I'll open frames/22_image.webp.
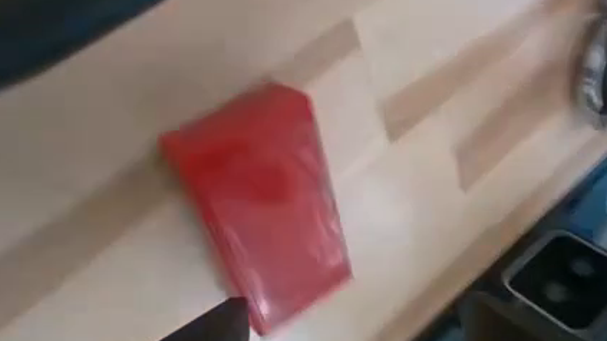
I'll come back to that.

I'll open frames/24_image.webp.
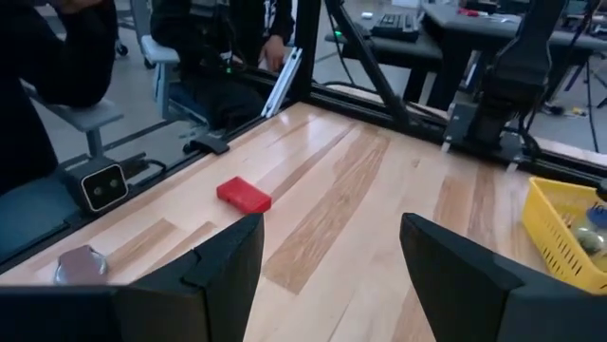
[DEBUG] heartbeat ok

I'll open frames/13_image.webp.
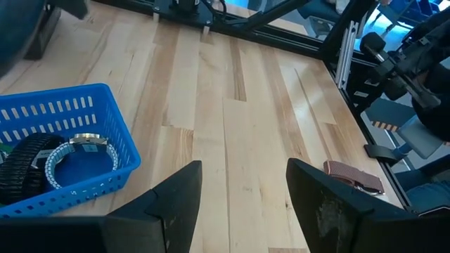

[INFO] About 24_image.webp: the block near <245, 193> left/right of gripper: left
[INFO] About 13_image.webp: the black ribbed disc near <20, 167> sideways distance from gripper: left by 18.1 centimeters
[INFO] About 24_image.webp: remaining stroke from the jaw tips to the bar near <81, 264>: 12.6 centimeters
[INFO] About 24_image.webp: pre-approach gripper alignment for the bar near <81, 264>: left by 20.5 centimeters, down by 11.3 centimeters
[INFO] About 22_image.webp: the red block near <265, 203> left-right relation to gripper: left
